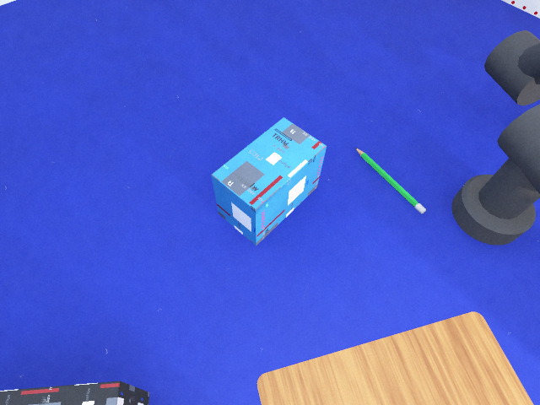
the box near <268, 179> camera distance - 14.9 inches
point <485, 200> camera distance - 16.4 inches
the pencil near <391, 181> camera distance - 18.6 inches
